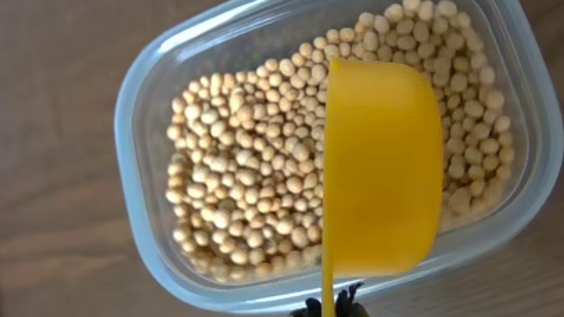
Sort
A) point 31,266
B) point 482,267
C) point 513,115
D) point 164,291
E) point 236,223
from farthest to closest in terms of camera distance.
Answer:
1. point 31,266
2. point 164,291
3. point 482,267
4. point 236,223
5. point 513,115

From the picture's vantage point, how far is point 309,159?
19.4cm

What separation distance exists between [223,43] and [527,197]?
0.132 meters

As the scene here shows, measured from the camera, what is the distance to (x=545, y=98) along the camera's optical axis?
0.146 m

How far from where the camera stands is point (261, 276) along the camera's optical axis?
0.174m

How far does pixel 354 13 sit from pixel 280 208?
0.287ft

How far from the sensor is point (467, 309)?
204mm

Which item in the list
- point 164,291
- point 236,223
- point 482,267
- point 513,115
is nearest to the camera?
point 513,115

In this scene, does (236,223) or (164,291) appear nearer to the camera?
(236,223)

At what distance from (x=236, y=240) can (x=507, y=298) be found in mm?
130

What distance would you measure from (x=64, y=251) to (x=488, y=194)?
0.768 feet

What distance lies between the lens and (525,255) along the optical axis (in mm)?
201

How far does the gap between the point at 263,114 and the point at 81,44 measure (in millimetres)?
151

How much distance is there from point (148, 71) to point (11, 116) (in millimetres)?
158

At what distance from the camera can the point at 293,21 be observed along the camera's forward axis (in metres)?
0.189

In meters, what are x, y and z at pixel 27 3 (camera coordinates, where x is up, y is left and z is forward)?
(0.099, 0.163, 0.309)

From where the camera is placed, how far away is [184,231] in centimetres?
18.3

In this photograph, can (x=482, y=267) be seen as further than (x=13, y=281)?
No

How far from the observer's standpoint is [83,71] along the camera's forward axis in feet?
0.943

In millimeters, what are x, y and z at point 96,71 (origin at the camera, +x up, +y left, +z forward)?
(52, 111, 285)

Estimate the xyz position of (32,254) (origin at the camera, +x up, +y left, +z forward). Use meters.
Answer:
(-0.057, 0.147, 0.275)

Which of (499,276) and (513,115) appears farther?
(499,276)

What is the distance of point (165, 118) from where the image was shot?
0.666ft
